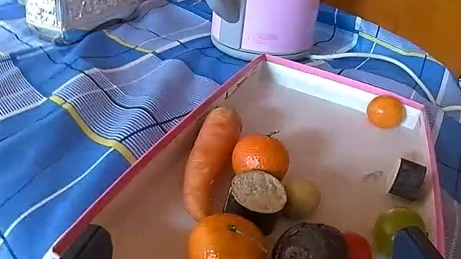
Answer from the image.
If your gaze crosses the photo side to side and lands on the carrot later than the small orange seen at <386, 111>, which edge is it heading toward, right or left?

Left

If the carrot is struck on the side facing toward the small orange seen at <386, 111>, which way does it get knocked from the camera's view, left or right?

Left

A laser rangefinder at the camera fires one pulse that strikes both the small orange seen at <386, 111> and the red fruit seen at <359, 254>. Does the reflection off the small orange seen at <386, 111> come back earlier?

No

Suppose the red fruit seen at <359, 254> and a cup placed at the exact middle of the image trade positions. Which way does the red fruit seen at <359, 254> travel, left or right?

Left

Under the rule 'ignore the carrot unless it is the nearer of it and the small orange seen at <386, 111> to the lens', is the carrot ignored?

No

